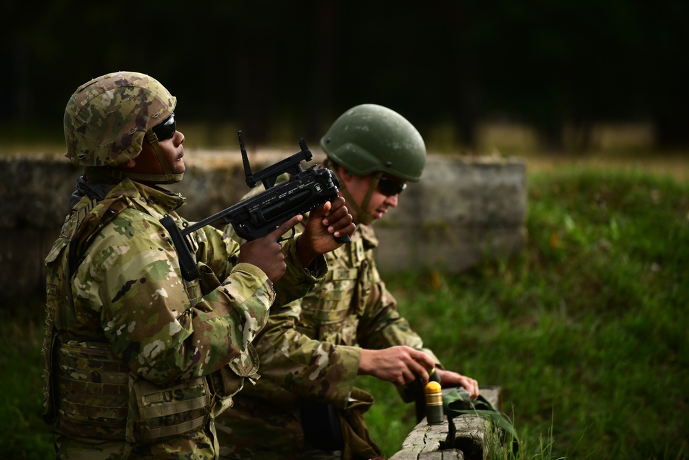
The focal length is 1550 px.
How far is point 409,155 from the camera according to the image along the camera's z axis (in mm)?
7789

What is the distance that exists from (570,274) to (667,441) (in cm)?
322

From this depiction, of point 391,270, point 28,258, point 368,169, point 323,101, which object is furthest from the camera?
point 323,101

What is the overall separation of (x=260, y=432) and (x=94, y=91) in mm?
2545

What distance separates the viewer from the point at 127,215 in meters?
4.90

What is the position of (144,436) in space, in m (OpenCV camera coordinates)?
(-0.63, 0.65, 4.90)

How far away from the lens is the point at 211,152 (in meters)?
15.9

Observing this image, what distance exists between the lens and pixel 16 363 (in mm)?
10109

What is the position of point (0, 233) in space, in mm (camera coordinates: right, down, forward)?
(-2484, 25, 11195)

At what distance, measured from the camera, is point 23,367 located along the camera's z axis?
10.1 m

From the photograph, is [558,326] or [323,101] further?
[323,101]

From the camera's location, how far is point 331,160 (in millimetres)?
7906

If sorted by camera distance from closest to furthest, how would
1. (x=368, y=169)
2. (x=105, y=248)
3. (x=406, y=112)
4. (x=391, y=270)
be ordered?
(x=105, y=248)
(x=368, y=169)
(x=391, y=270)
(x=406, y=112)

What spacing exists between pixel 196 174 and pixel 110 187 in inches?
272

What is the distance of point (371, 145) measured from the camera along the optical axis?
7730 millimetres

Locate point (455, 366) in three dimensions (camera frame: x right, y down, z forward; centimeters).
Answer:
(84, 102, 1164)

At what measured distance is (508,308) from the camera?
512 inches

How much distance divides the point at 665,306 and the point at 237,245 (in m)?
7.06

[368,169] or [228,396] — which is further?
[368,169]

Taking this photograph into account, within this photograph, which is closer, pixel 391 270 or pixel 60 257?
pixel 60 257

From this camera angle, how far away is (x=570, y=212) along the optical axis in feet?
48.7

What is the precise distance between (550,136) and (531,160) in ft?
64.5

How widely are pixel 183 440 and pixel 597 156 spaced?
74.3ft
